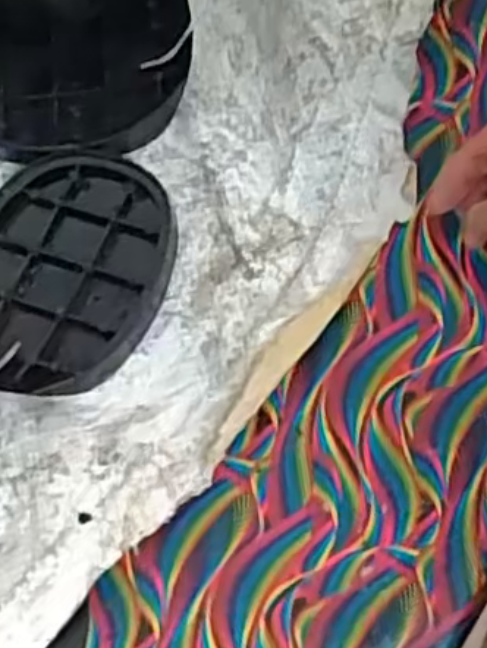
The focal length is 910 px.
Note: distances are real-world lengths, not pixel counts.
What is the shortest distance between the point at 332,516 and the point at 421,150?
0.183 metres

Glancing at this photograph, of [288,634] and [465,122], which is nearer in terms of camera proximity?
[288,634]

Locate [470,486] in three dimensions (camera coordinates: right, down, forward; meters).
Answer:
(0.099, 0.071, 0.390)

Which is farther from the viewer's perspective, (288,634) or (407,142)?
(407,142)

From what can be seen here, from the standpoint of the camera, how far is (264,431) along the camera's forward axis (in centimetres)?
40.9

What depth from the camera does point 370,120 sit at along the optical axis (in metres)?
0.435

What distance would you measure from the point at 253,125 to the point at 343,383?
0.139 metres

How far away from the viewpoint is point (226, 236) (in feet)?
1.425

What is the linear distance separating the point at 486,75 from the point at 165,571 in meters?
0.286

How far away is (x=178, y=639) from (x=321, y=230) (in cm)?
19.4

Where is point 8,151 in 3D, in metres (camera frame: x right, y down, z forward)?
(-0.111, -0.082, 0.444)

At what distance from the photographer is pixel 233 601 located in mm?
391

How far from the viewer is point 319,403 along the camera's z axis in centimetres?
41.1

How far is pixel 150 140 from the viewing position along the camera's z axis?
0.454 m

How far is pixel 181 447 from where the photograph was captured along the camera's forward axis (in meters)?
0.407

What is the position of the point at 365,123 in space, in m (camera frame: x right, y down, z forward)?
(0.060, -0.097, 0.435)

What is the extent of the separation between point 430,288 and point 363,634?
156 millimetres

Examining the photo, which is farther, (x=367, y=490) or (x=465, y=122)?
(x=465, y=122)

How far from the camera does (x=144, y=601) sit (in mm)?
395

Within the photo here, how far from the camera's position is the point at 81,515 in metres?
0.393

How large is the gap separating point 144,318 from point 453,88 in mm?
194
